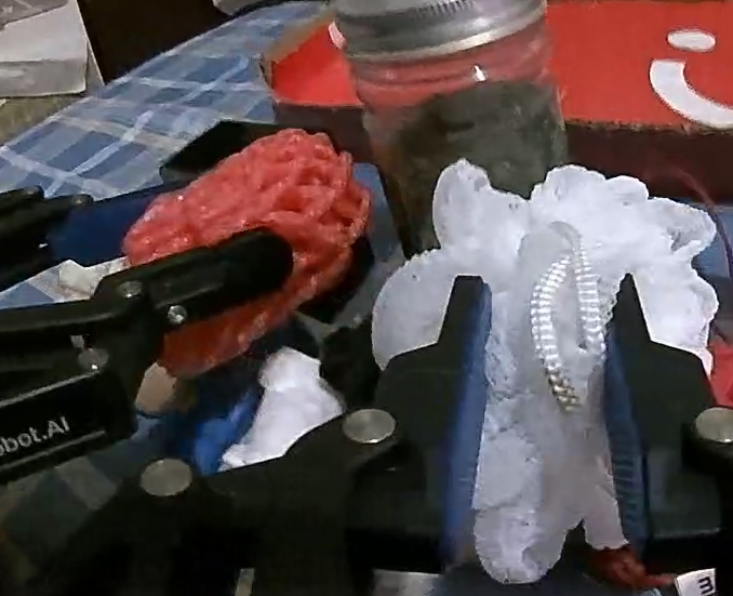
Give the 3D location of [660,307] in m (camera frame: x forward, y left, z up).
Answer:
(0.115, -0.053, -0.003)

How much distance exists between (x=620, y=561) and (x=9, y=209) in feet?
0.684

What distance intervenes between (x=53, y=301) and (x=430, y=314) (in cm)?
27.6

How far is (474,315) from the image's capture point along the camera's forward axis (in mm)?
110

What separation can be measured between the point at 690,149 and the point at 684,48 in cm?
17.8

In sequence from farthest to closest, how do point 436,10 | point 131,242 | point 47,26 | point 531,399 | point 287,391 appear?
1. point 47,26
2. point 287,391
3. point 131,242
4. point 436,10
5. point 531,399

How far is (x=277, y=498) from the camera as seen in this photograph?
0.078 meters

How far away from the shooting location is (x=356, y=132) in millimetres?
337

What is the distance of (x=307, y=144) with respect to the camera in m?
0.191

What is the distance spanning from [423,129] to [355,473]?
109 millimetres

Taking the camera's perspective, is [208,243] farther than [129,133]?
No

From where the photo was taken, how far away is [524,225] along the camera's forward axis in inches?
5.15

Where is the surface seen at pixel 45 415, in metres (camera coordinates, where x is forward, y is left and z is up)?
(0.120, 0.064, -0.026)

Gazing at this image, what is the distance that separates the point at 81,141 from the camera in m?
0.515

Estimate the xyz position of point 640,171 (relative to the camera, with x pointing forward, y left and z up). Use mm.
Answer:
(255, -113, 50)

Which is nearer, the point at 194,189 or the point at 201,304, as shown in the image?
the point at 201,304

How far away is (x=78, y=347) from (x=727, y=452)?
0.420 ft

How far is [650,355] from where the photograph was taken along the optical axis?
95mm

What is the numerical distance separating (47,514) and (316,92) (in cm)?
27.9

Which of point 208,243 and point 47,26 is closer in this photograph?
point 208,243

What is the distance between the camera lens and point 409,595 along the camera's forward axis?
171 millimetres

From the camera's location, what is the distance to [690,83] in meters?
0.325

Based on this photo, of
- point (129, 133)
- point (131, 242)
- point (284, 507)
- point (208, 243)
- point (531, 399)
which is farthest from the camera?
point (129, 133)
